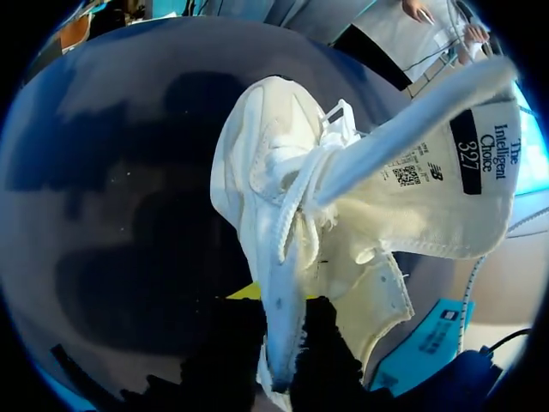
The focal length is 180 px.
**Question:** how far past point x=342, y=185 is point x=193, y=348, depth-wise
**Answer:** Around 5.6 cm, I think.

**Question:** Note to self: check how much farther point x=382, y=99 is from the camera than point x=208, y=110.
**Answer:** 13.2 cm.

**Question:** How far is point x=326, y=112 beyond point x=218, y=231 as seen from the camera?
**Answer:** Just about 6.1 cm.

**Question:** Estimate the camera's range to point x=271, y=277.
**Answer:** It's about 7.2 cm away.

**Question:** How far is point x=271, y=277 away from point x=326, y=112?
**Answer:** 21.7 cm

